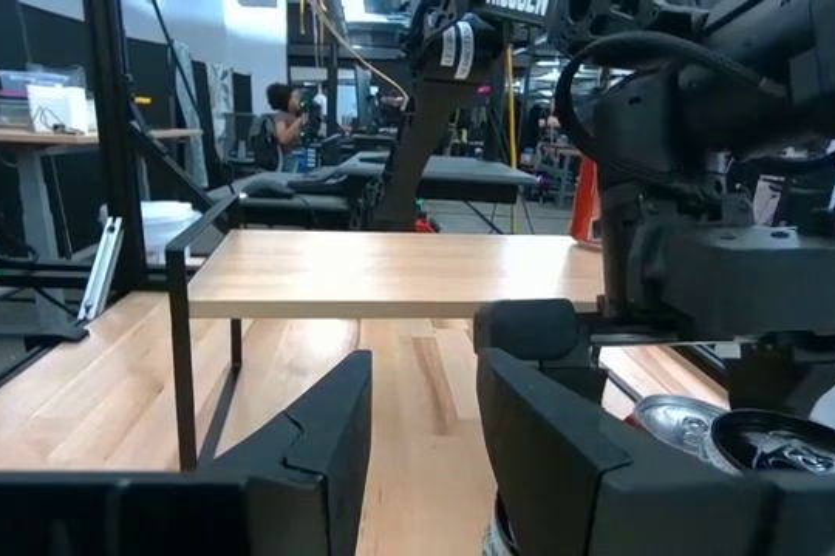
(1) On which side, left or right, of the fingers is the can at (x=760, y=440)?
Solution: Right
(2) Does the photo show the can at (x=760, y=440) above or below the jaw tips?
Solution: Below
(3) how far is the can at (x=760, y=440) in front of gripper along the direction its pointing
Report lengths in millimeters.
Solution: Roughly 46mm
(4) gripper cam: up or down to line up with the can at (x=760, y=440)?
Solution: Down
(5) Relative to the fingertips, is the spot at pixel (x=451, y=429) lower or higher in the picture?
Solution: Lower
